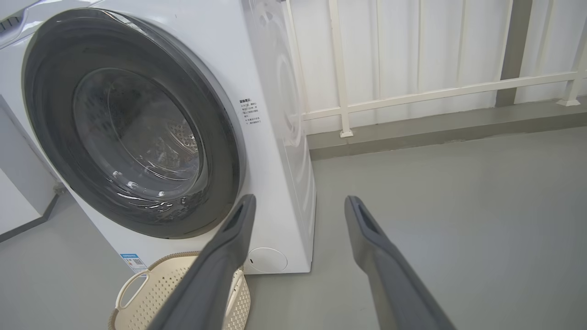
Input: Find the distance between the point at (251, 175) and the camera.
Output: Roughly 46.9 cm.
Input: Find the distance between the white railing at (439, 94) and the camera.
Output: Roughly 108.4 cm.
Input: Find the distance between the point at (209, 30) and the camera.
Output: Roughly 34.3 cm.
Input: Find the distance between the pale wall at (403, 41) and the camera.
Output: Roughly 101.0 cm.
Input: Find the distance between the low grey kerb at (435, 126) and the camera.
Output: Roughly 111.6 cm.
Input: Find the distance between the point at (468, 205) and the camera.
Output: Roughly 70.2 cm.
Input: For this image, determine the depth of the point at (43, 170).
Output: Roughly 130.2 cm.
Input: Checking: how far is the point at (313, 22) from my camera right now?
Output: Roughly 99.7 cm.
